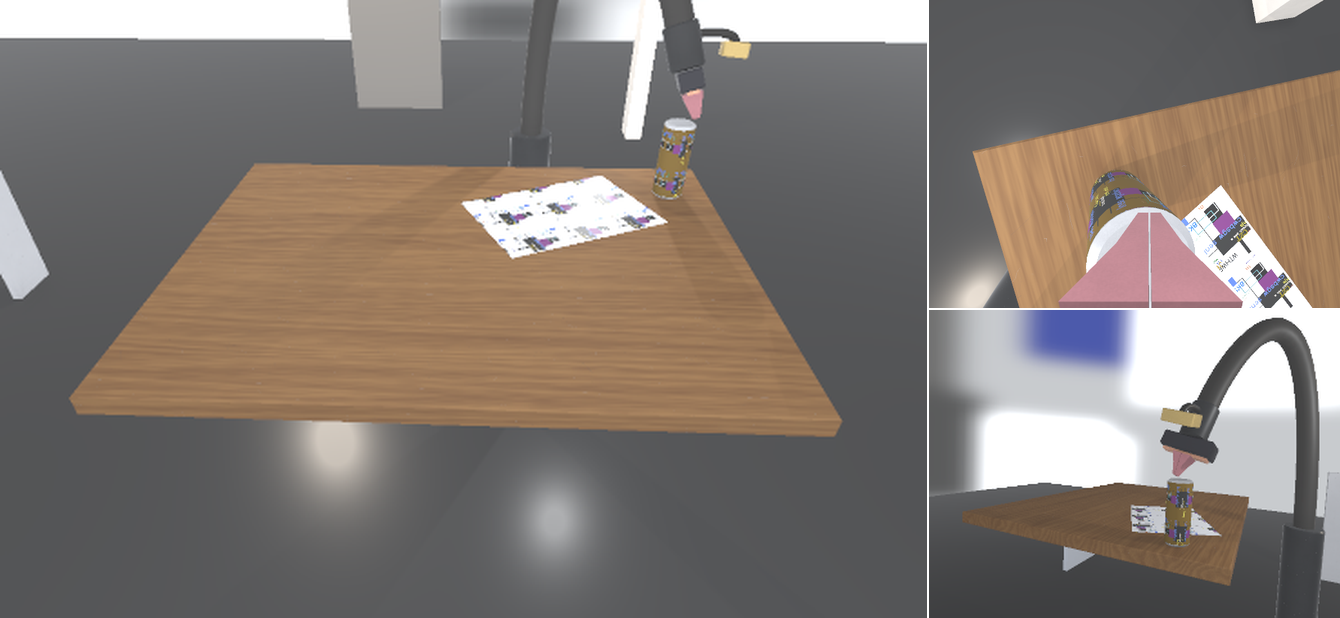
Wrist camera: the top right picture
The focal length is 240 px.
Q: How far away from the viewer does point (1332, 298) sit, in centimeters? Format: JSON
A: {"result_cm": 30.0}
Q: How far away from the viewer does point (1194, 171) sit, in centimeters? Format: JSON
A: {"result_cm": 25.4}
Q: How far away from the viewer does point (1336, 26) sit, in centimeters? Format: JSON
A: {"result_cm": 111.0}
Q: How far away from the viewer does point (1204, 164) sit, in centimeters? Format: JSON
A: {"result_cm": 25.6}
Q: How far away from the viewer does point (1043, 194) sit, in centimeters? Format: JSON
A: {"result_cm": 23.1}
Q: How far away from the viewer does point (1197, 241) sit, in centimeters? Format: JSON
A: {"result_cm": 26.1}
